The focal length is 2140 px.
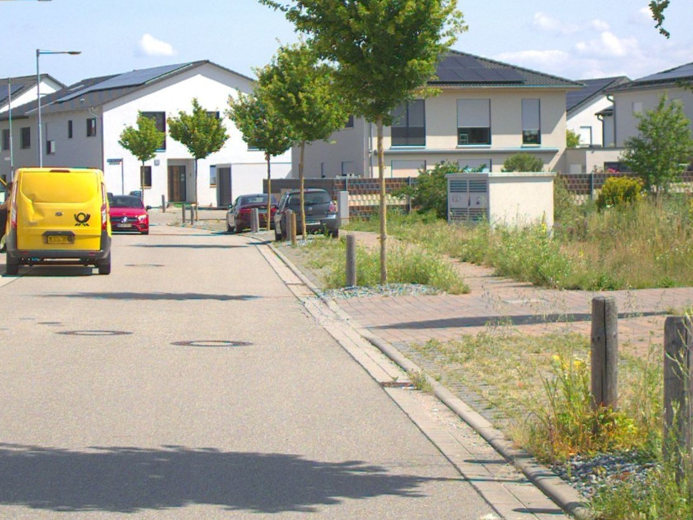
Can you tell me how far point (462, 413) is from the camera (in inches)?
597

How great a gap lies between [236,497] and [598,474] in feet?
6.22

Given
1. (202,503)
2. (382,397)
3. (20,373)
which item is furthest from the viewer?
(20,373)

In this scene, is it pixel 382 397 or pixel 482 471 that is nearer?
pixel 482 471

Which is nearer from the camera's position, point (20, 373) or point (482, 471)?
point (482, 471)

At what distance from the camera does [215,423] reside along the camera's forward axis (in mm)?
14383

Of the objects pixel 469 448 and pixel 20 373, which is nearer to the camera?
pixel 469 448

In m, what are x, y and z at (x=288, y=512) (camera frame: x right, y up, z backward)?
(-0.28, -1.21, -10.35)

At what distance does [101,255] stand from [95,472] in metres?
27.8

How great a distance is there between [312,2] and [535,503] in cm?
2183

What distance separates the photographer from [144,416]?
14779 millimetres

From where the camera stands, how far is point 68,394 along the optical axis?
1632cm

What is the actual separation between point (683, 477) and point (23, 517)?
3077mm

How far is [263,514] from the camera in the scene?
1022 cm

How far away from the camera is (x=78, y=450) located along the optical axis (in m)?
12.8

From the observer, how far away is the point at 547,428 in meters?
12.6

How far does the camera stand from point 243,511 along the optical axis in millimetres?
10314

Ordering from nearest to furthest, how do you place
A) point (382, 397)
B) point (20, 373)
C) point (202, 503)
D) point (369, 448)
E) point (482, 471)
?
1. point (202, 503)
2. point (482, 471)
3. point (369, 448)
4. point (382, 397)
5. point (20, 373)

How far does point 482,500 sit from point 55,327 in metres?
14.2

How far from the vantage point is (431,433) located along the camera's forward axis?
13.9 m

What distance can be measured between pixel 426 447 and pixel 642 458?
1.90 meters

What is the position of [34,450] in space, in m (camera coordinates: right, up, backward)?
(-1.85, -1.13, -12.72)

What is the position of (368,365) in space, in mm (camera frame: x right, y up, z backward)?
(197, -944, -19410)
